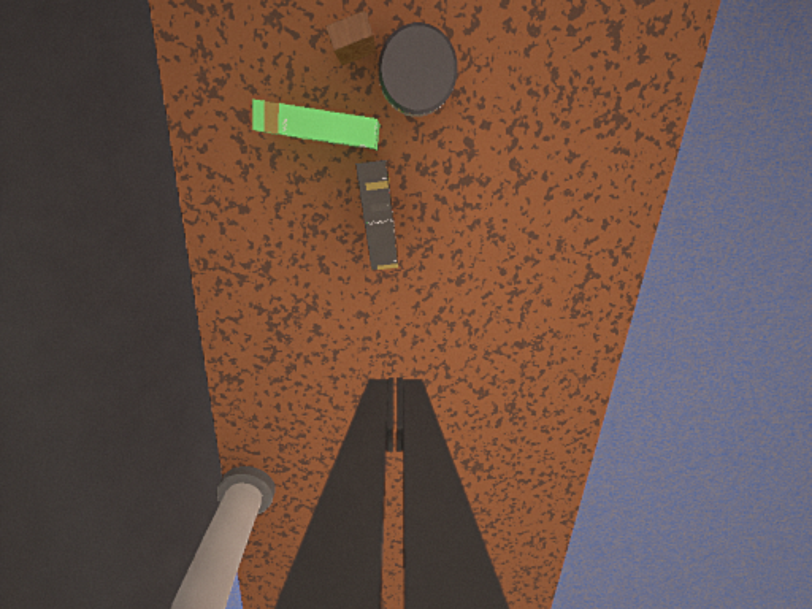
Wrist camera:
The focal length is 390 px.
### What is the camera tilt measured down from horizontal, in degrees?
69

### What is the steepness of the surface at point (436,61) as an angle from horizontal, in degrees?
0

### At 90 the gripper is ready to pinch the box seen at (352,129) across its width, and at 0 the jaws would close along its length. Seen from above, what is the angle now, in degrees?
7

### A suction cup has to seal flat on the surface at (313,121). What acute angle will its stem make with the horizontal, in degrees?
90

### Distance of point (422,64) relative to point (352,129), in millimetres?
103

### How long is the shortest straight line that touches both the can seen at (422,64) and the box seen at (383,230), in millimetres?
54

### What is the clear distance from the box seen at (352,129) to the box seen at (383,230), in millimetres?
12

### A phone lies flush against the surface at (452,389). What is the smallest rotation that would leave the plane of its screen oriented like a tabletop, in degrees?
0

